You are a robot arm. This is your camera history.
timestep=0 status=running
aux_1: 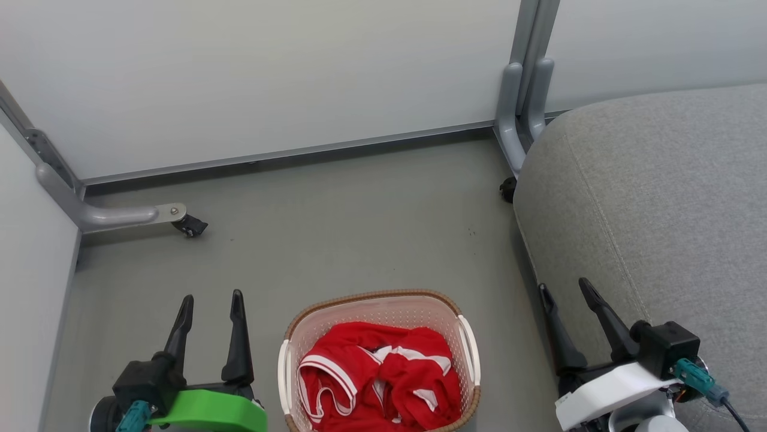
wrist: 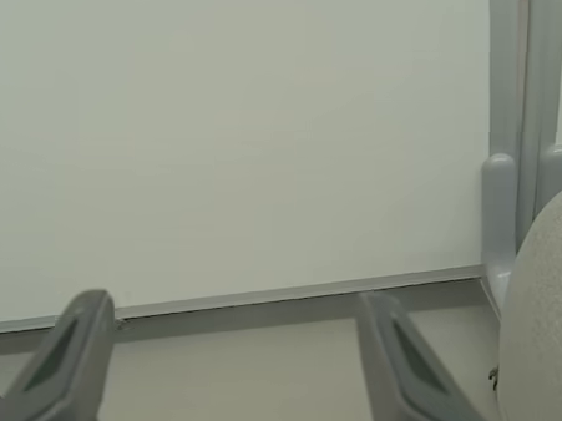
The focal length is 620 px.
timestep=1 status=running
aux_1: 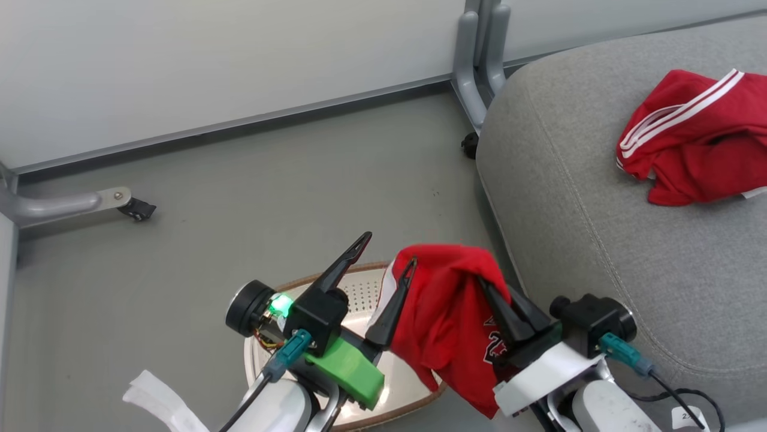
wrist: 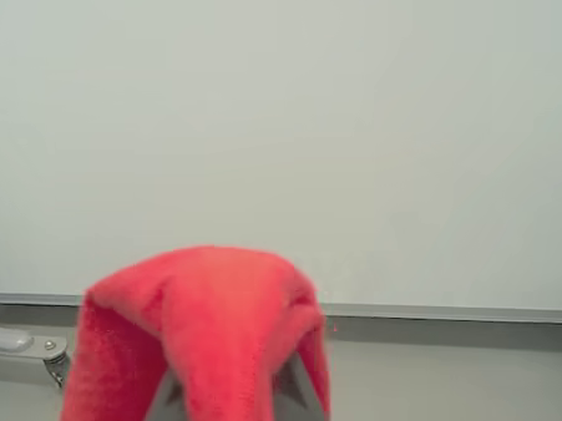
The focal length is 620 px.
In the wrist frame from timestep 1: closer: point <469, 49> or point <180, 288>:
Point <180, 288>
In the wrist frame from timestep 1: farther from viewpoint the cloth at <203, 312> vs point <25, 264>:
Point <25, 264>
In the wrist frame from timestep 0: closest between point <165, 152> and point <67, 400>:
Point <67, 400>
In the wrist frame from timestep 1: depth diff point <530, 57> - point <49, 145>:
-150 mm
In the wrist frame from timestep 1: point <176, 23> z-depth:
726 mm
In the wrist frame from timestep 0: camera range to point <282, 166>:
790 mm
